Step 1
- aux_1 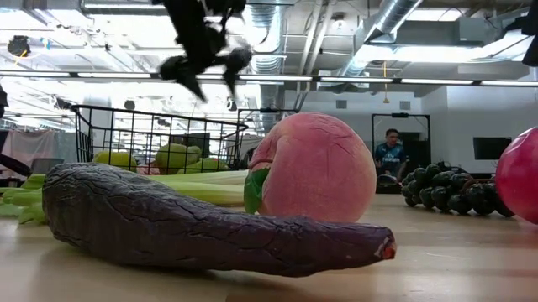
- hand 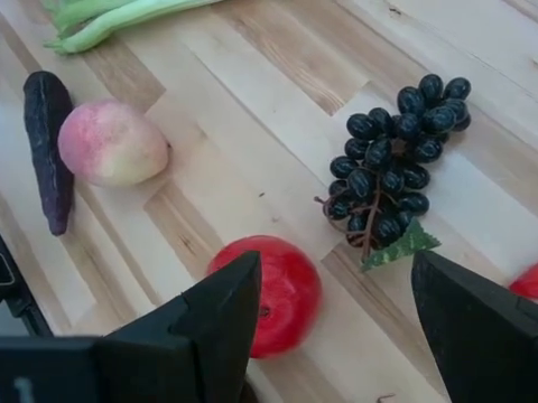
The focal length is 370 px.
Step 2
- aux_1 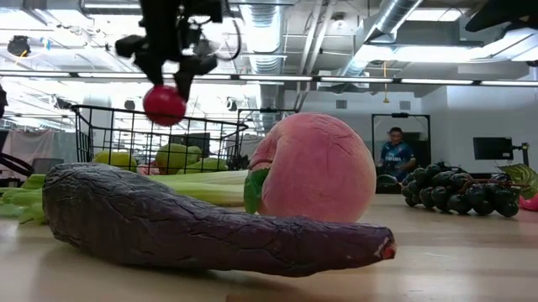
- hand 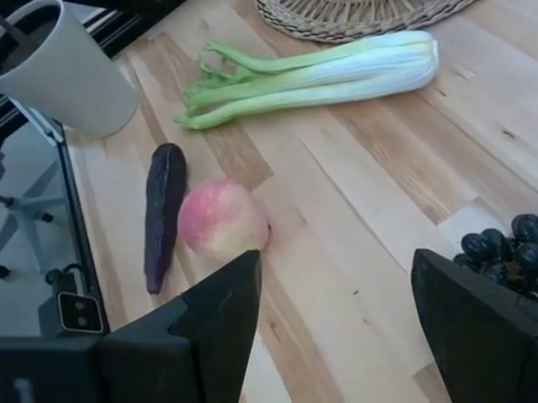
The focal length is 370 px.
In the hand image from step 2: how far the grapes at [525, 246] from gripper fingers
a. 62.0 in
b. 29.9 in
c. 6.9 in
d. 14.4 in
c. 6.9 in
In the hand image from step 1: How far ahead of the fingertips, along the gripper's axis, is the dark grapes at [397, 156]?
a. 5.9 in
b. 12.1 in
a. 5.9 in
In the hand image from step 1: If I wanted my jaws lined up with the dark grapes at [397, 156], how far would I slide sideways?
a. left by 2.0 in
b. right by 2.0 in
b. right by 2.0 in
